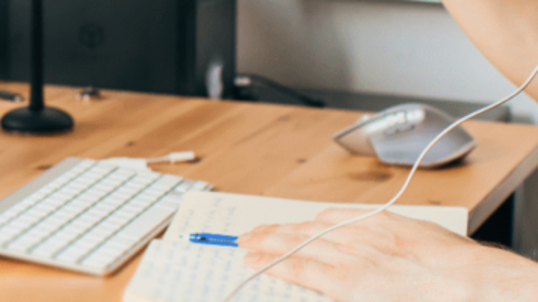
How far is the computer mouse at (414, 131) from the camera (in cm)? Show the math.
Edge pixels: (339, 132), (475, 144)
Actual size: about 10.2 cm
Size in the image = sqrt((475 - 339)^2 + (144 - 132)^2) = 137 px
Focal length: about 1340 px
Depth = focal length * actual size / size in the image = 1340 * 10.2 / 137 = 99.8 cm
